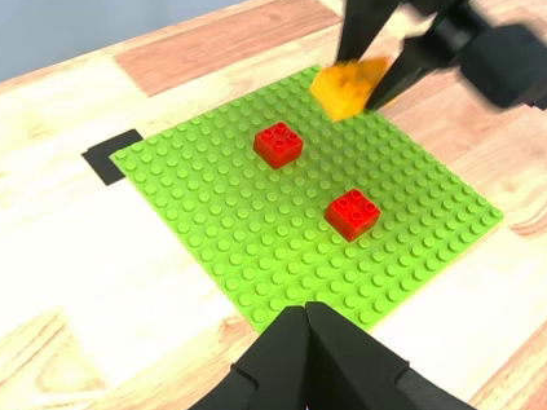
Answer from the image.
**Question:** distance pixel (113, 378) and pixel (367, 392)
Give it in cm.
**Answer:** 30.0 centimeters

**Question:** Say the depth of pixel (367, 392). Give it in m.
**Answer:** 0.065 meters

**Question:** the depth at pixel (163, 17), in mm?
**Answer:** 1218 millimeters

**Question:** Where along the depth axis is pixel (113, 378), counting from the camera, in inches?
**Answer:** 12.8 inches

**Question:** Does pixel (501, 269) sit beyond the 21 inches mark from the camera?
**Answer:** no

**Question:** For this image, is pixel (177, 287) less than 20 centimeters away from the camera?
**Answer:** no

